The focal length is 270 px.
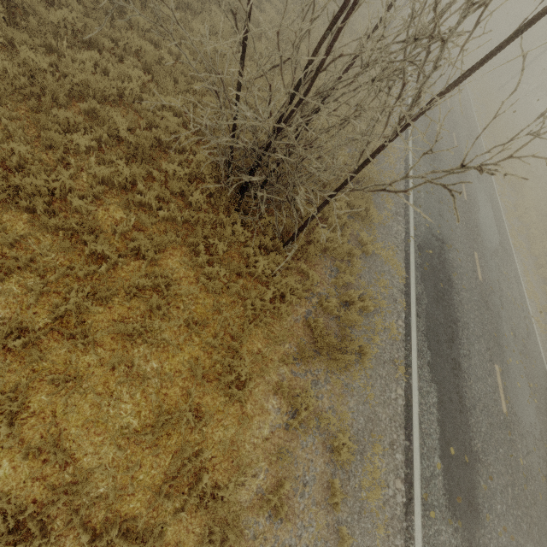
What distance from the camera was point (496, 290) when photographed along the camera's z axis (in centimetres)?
1130

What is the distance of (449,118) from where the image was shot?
59.2 ft

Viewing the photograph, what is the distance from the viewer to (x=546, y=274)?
48.3 feet

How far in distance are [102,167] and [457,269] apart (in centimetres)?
1187

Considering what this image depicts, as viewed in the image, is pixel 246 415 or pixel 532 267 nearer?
pixel 246 415

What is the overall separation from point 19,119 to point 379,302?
9804 mm

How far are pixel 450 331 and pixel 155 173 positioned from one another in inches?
386

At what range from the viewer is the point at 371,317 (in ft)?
25.7

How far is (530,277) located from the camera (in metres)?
14.2

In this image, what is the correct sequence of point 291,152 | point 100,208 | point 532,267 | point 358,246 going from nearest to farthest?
point 291,152 → point 100,208 → point 358,246 → point 532,267

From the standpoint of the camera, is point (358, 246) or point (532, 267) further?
point (532, 267)

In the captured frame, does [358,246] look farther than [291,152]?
Yes

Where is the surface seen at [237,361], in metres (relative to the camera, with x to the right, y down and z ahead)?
(-0.75, 1.80, 5.61)

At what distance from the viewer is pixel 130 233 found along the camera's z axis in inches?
231

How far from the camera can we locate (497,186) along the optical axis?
698 inches

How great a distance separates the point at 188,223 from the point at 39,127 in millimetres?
3462

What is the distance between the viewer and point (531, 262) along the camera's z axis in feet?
49.4

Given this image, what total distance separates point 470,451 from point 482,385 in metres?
2.19

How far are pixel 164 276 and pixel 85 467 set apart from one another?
11.0 feet

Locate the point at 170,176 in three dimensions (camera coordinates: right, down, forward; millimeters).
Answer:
(-2484, -2340, 6598)

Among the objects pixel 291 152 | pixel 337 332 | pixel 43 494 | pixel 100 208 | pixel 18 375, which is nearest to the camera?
pixel 43 494

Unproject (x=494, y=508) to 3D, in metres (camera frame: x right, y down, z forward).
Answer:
(5.40, 5.75, 6.68)

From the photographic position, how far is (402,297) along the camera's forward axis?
874 centimetres
